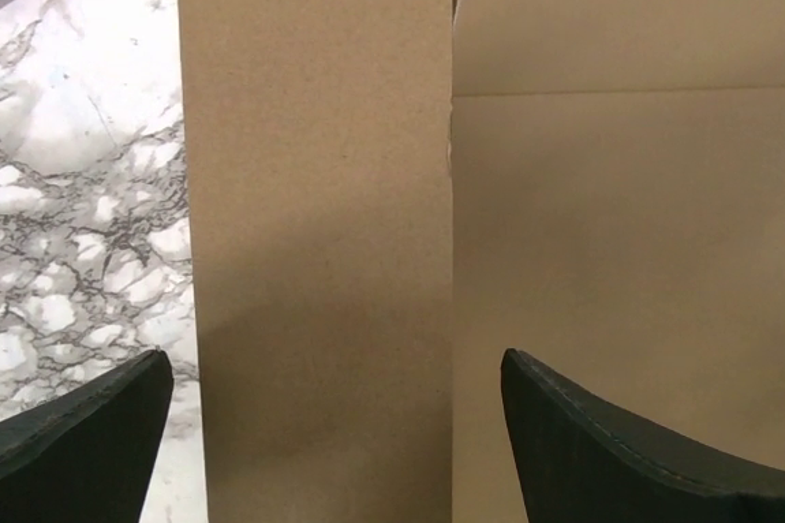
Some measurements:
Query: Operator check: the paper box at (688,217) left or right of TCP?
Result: right
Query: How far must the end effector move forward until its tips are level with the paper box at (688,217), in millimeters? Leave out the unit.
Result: 134
